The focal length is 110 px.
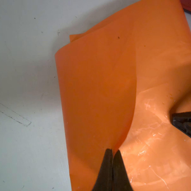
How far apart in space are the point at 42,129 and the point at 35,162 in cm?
6.1

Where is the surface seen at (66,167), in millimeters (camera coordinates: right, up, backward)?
(-53, -127, -215)

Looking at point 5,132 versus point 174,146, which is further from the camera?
point 5,132

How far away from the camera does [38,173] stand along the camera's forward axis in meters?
0.222

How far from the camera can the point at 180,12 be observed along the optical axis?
0.104m

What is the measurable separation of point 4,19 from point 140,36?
0.791 feet

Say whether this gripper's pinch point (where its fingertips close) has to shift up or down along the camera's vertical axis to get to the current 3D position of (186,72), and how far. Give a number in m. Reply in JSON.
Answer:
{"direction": "up", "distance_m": 0.074}

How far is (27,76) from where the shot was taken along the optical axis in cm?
21.6

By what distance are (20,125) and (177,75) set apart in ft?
0.865

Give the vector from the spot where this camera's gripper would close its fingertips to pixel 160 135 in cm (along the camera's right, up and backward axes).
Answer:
(6.1, 0.7, -2.0)

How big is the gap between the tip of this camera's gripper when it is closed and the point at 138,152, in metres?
0.044

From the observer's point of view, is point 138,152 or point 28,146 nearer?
point 138,152

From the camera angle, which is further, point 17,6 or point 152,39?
point 17,6

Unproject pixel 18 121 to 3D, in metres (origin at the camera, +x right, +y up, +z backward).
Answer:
(-0.138, -0.044, -0.222)

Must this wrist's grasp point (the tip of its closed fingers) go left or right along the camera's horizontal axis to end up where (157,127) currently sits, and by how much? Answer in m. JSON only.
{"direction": "right", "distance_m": 0.057}

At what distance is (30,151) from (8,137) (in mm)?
46

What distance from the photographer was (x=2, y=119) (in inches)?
8.88

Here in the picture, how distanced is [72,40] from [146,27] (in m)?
0.132

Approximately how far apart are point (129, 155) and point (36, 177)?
19.7 cm

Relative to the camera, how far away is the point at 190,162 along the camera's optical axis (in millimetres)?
108

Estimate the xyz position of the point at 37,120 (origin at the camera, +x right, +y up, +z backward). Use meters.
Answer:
(-0.104, -0.043, -0.218)

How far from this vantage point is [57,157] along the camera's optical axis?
0.216 metres

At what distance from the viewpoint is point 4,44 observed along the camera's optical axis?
0.721ft

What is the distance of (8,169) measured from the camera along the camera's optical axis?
0.229m

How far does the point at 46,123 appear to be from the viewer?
0.215 meters
